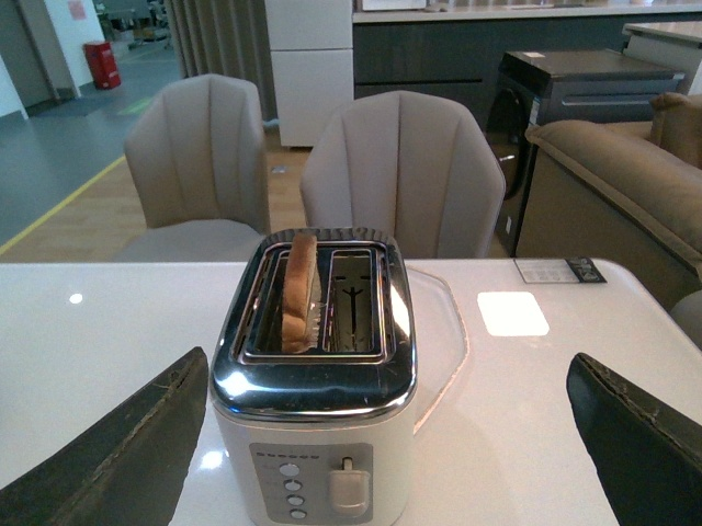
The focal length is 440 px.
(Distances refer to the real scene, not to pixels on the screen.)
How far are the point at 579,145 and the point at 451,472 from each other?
136.8 cm

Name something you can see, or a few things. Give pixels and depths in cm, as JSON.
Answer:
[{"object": "toaster", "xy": [319, 439], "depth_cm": 28.4}, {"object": "bread", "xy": [298, 289], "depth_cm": 33.6}]

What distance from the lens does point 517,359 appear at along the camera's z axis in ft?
1.868

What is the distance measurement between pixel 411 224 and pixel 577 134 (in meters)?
0.776

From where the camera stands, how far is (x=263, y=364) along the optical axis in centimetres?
31.4

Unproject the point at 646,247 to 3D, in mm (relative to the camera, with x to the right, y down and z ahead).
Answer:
(788, -56, 1153)

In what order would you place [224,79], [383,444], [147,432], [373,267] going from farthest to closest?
[224,79] → [373,267] → [383,444] → [147,432]

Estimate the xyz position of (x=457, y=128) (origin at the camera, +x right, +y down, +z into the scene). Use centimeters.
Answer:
(26.5, -34.5, 107.9)

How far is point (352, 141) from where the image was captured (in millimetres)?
1099

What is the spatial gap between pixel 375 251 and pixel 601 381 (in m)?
0.351

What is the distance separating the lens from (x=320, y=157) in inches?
41.83

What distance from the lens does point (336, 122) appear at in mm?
1095

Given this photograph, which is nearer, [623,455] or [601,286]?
[623,455]

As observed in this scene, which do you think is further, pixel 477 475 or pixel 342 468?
pixel 477 475

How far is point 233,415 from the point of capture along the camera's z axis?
0.930 feet

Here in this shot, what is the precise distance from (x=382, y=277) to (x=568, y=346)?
1.125ft

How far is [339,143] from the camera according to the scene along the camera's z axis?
108.6cm

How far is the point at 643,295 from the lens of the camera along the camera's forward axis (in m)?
0.686
